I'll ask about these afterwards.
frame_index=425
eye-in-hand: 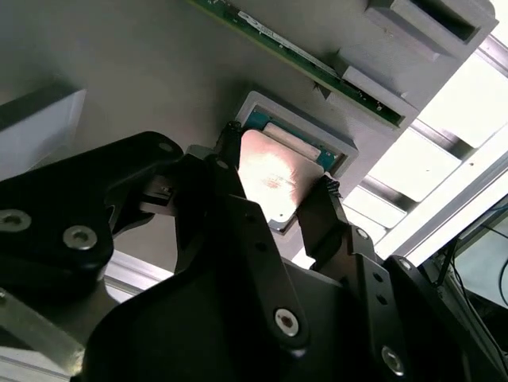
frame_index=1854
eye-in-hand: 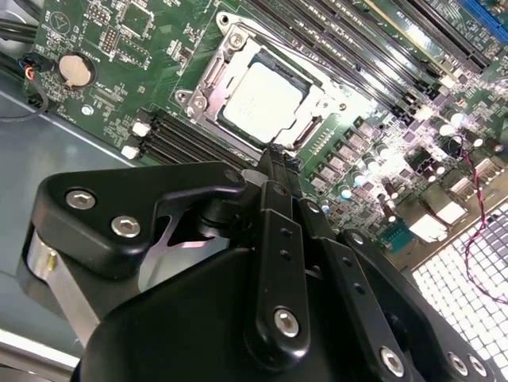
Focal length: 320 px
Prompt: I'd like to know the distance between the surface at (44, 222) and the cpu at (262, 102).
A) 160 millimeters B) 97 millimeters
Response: A

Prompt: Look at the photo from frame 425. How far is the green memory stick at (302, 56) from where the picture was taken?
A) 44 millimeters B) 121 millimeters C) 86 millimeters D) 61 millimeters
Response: B

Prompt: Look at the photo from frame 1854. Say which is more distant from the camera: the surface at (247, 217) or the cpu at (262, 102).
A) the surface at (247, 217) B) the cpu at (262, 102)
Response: B

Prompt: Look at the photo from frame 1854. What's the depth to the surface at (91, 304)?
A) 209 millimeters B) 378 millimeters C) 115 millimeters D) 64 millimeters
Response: D

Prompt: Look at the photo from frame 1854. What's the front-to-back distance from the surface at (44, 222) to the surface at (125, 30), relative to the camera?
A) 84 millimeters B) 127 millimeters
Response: B

